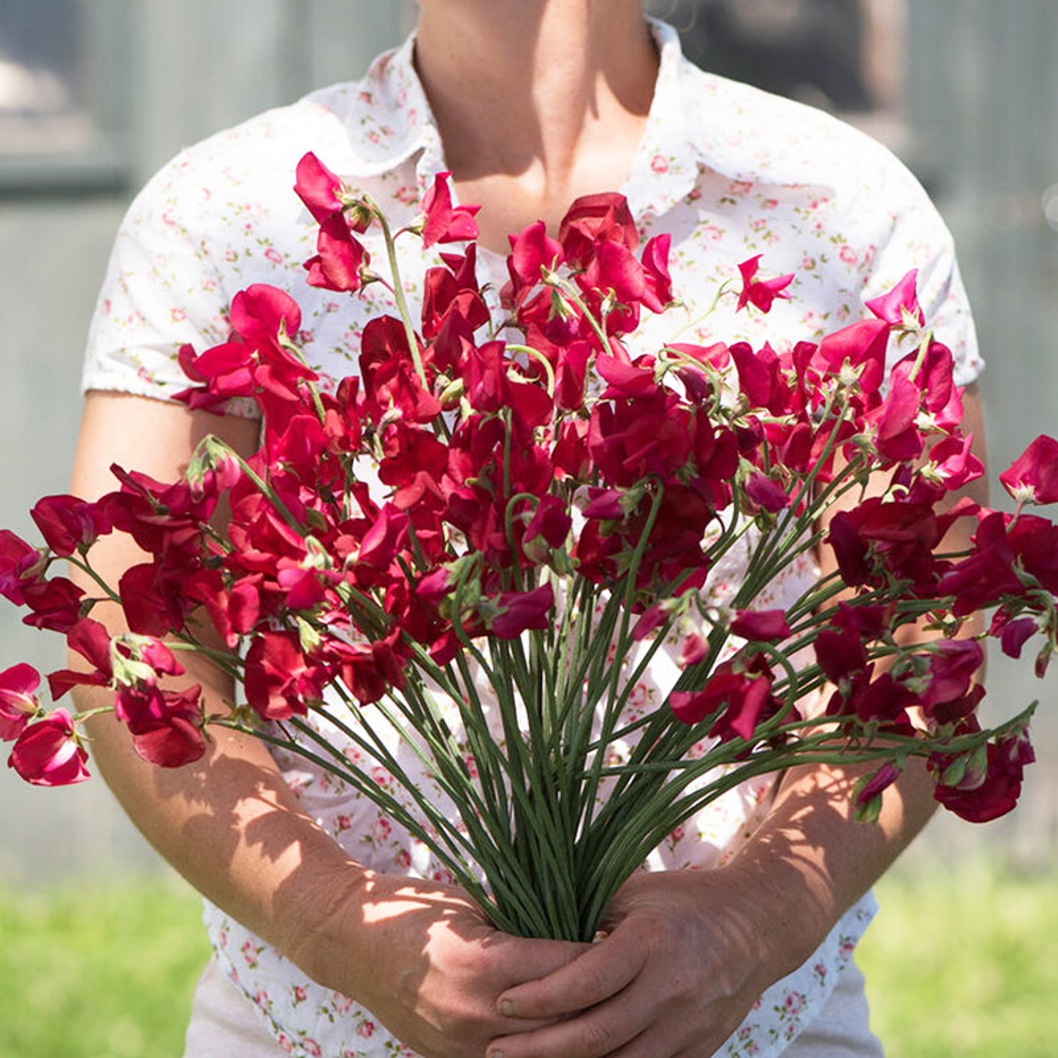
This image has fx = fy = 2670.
Input: Is the red sweet pea flower located at (732, 700) more than 3 inches wide, edge to edge?
a: No
b: Yes
Output: a
Input: Wider than 0.9 inches? I mean the magenta flower located at (50, 751).
a: No
b: Yes
Output: b
Input: How far would I have to move to get from the red sweet pea flower located at (732, 700) to the magenta flower located at (50, 751) in a straight line?
a: 12.4 inches
b: 25.9 inches
Output: a
